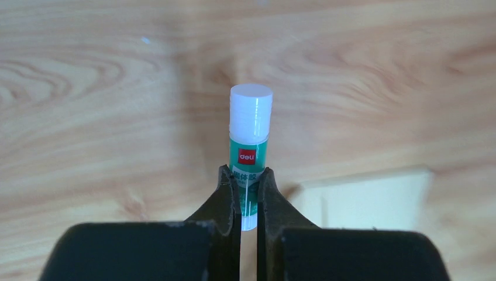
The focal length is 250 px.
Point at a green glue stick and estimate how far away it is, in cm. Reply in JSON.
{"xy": [250, 106], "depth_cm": 10.9}
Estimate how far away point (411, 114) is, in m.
0.178
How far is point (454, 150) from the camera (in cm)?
20.1
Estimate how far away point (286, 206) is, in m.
0.090
